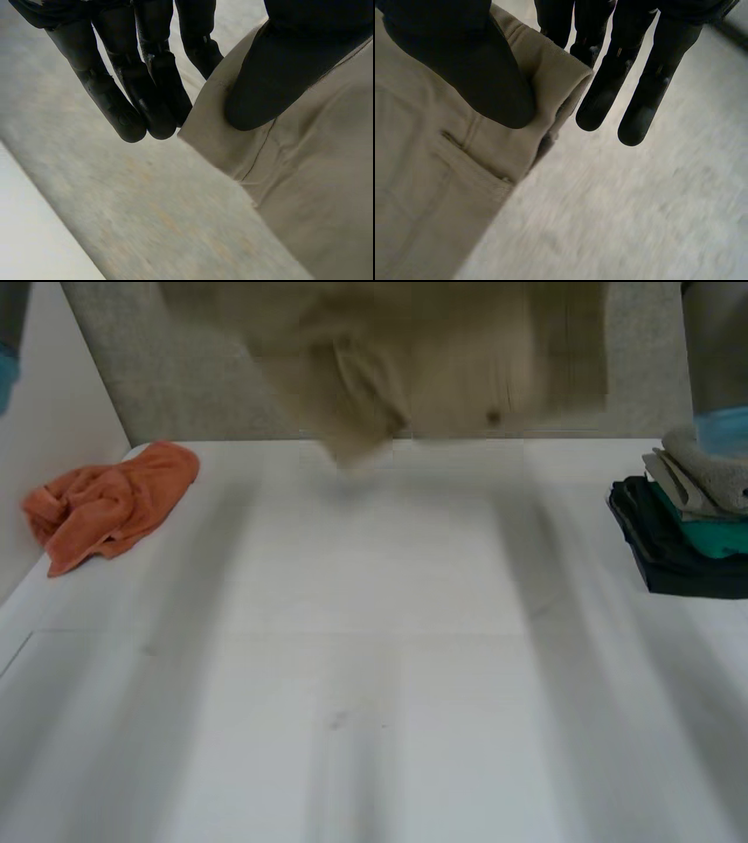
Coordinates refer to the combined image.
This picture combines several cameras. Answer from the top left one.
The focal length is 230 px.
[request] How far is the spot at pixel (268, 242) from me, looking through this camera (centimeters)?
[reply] The spot at pixel (268, 242) sits about 57.9 centimeters away.
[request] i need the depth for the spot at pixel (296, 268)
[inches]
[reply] 21.8 inches or so.
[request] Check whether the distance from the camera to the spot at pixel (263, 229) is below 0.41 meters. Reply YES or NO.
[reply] NO
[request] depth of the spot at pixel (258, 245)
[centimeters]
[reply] The camera is 58.0 centimeters from the spot at pixel (258, 245).
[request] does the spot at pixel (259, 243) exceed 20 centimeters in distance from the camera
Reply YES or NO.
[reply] YES
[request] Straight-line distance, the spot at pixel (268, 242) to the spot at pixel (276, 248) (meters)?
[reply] The distance is about 0.024 meters.
